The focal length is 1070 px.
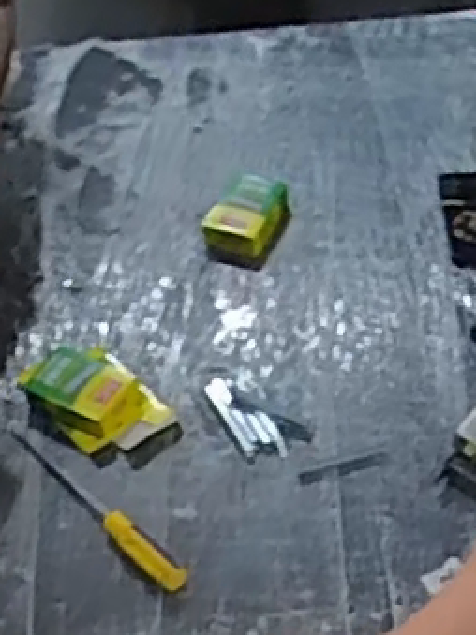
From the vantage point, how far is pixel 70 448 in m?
1.203

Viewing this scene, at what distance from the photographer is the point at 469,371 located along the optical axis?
121.9 centimetres

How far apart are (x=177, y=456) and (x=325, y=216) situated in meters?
0.418

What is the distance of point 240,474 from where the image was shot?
1.153 metres

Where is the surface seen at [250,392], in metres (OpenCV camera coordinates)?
(0.014, 0.086, 1.220)

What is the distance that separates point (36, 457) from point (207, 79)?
2.215 feet

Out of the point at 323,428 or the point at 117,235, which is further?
the point at 117,235

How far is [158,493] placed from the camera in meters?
1.144

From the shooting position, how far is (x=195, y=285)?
136.1 cm

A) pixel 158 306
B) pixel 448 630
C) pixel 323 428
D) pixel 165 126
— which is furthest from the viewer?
pixel 165 126

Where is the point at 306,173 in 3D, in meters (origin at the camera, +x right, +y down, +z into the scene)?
(0.093, -0.190, 1.465)

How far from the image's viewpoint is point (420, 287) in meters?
1.324

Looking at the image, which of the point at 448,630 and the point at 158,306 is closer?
the point at 448,630

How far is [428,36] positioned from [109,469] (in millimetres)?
858

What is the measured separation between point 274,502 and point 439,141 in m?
0.630

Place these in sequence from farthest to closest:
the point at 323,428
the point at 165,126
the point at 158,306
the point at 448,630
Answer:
the point at 165,126 → the point at 158,306 → the point at 323,428 → the point at 448,630

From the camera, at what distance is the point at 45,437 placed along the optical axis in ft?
3.978

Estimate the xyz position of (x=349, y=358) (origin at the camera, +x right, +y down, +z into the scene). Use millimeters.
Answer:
(131, 49, 1255)

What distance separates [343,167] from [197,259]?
24.4 cm

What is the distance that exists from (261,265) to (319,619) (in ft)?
1.632

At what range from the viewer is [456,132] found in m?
1.522

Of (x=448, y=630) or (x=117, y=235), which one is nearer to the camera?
(x=448, y=630)

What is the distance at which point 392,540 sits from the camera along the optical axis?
3.541 ft
